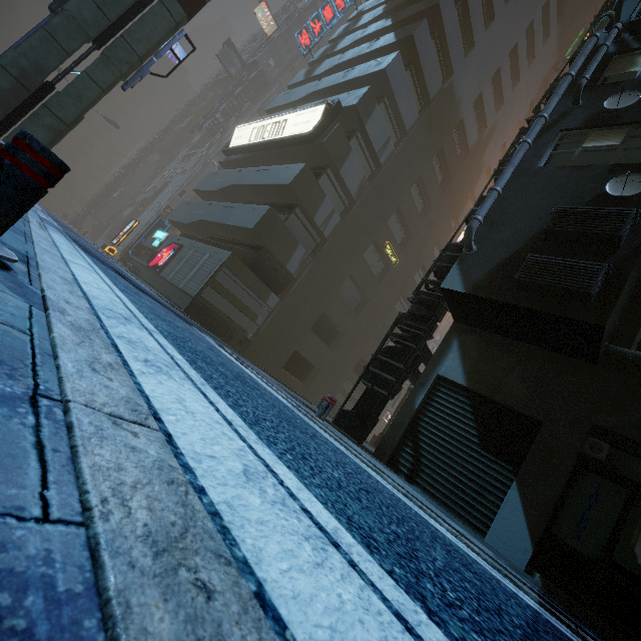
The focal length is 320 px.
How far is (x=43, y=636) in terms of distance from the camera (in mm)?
352

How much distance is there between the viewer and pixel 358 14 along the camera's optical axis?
90.1ft

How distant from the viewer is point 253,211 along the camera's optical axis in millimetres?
16250

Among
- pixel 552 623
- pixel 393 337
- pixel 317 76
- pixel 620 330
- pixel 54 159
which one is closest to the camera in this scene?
pixel 54 159

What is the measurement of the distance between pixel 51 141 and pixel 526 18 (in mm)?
34294

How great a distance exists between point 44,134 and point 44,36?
2807 mm

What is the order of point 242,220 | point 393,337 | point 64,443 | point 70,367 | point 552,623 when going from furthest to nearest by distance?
point 242,220 > point 393,337 > point 552,623 > point 70,367 > point 64,443

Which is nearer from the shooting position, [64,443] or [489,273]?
[64,443]

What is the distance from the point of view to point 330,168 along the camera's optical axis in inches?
702

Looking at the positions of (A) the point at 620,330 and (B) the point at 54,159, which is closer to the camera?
(B) the point at 54,159

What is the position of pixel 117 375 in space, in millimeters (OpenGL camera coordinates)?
(-760, -205, -1201)

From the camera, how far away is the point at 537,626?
217 cm

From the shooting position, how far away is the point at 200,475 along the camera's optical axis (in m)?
1.03

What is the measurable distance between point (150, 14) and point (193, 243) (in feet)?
30.9

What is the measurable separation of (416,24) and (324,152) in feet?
33.5

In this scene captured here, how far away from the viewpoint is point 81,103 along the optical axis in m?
10.9

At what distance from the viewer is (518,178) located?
26.1ft

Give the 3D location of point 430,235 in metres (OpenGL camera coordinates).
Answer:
(8.72, 6.73, -25.47)

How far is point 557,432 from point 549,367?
4.44 feet

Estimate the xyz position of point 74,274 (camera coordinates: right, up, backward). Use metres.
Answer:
(-2.52, 0.47, -3.29)

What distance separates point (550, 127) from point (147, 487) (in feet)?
37.0

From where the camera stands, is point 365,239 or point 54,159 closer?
point 54,159

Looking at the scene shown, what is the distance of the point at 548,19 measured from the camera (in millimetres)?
27875
